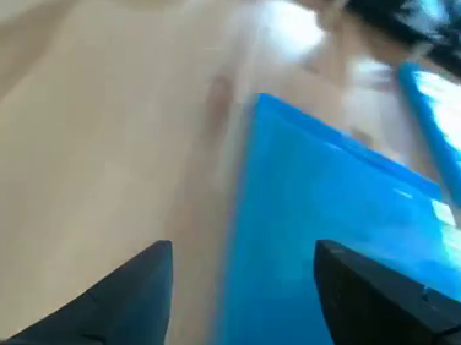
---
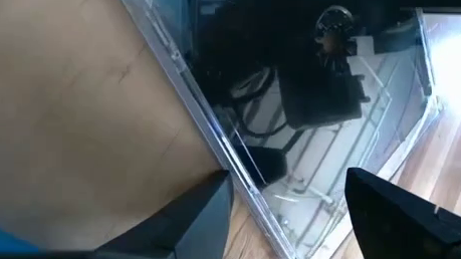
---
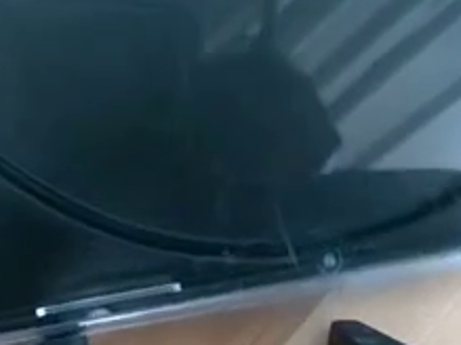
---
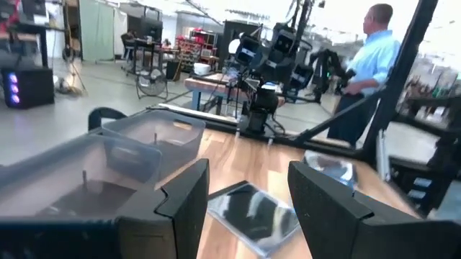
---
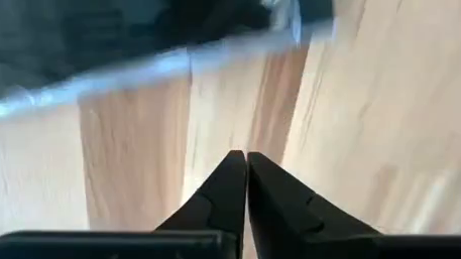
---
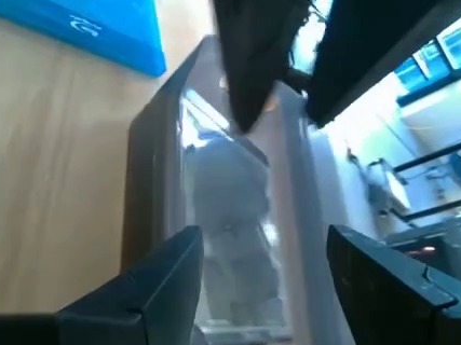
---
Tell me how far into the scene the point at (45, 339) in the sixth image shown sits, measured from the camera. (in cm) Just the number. 3.6
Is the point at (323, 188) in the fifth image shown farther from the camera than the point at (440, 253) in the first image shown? no
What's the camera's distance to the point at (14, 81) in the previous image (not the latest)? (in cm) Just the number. 11.6
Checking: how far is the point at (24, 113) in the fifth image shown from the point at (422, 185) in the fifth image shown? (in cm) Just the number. 17.7
